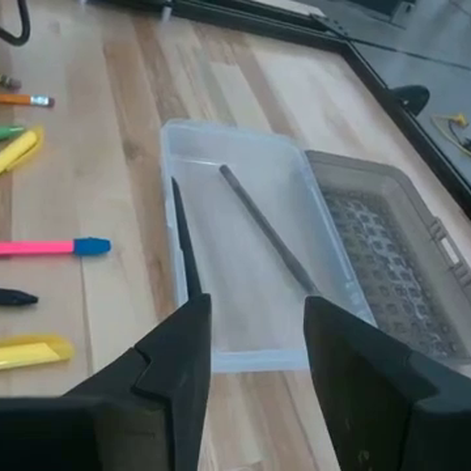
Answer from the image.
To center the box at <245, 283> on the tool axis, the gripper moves 0.8 centimetres right and 8.8 centimetres down.
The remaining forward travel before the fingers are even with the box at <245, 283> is 19.0 centimetres.
